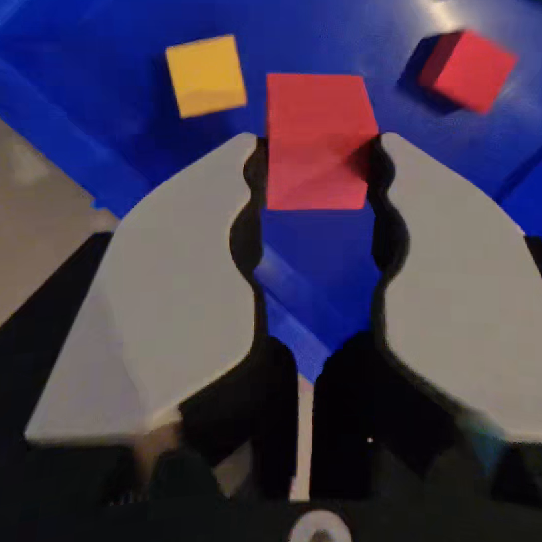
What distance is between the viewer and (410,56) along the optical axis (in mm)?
213

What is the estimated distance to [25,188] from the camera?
227 millimetres

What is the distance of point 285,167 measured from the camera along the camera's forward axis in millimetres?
126

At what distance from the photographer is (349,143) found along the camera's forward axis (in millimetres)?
121

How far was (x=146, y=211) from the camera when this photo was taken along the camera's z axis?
101mm

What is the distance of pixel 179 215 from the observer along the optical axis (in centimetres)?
10.0

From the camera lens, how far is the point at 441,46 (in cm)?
20.4

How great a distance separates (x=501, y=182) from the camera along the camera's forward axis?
0.236 metres

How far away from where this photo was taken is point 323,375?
193mm
